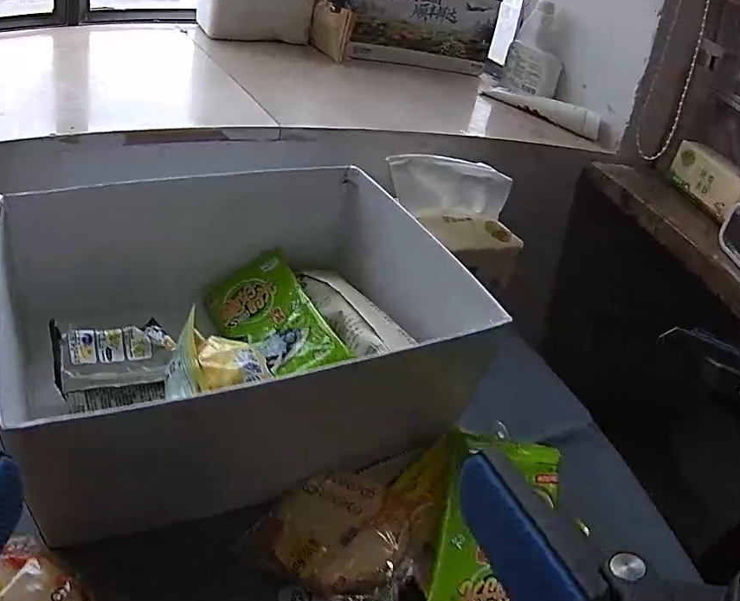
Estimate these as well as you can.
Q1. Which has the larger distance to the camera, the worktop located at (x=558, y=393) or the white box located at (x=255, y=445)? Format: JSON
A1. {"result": "worktop"}

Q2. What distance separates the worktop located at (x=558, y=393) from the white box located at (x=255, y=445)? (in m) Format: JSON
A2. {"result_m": 0.316}

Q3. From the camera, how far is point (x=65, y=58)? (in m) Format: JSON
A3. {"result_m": 0.544}

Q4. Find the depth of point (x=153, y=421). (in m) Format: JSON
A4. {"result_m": 0.212}

